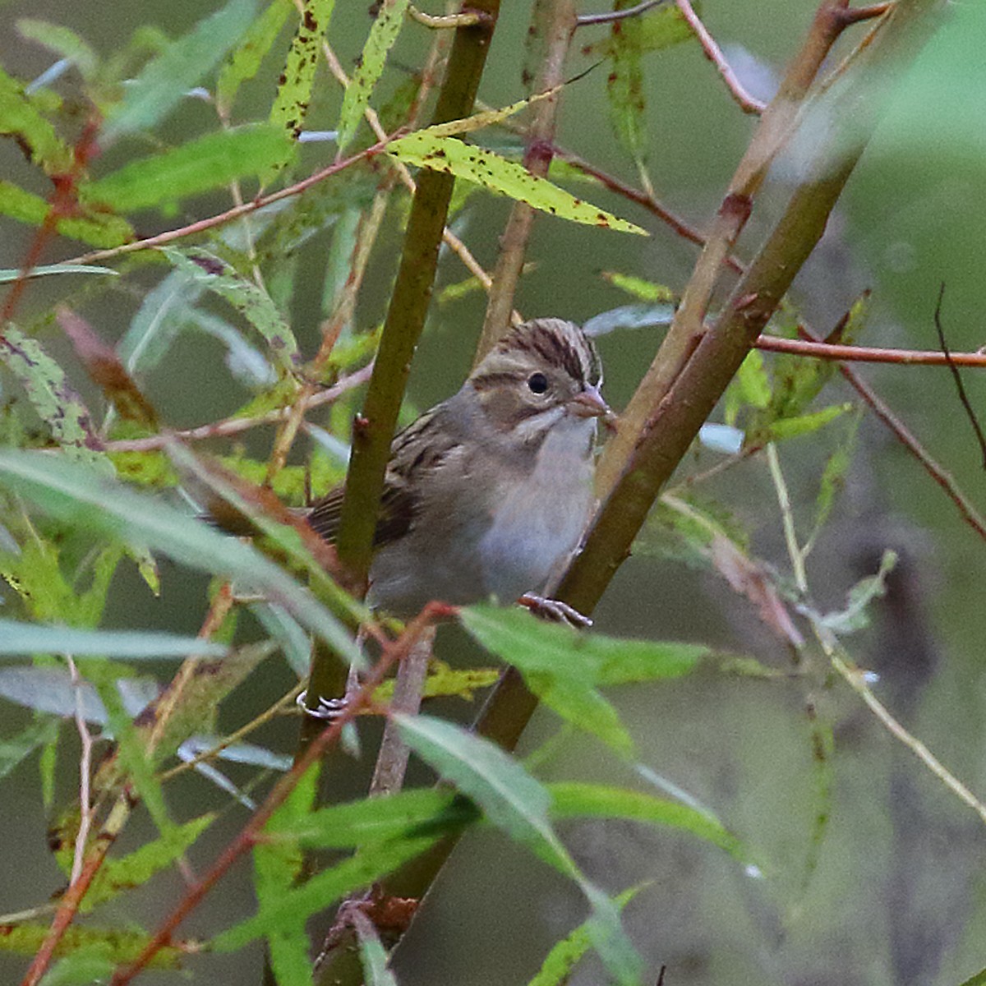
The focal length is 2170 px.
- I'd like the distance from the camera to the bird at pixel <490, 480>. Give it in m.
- 0.438 m
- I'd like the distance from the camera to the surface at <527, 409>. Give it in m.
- 0.451 m
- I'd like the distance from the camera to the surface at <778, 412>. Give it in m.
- 0.364 m
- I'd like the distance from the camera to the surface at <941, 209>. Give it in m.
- 0.491 m
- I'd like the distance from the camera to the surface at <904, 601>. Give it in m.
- 0.527 m
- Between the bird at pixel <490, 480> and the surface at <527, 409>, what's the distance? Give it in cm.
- 2.1 cm
